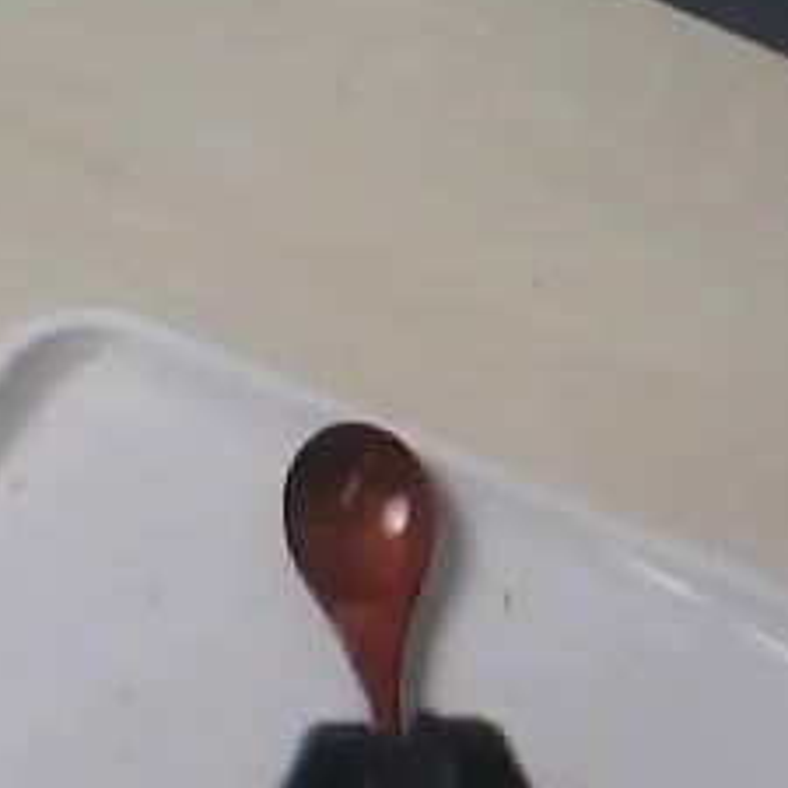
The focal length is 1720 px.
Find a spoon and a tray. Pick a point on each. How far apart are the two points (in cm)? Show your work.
Spoon: pixel (362, 499), depth: about 44.7 cm
Tray: pixel (5, 754), depth: about 41.1 cm
Offset in the image plane: about 10.2 cm
Depth offset = 44.7 - 41.1 = 3.6 cm
Total distance = sqrt(offset in the image plane^2 + depth offset^2) = sqrt(10.2^2 + 3.6^2) = 10.8 cm
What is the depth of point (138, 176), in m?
0.527
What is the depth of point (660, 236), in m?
0.533
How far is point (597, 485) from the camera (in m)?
0.476
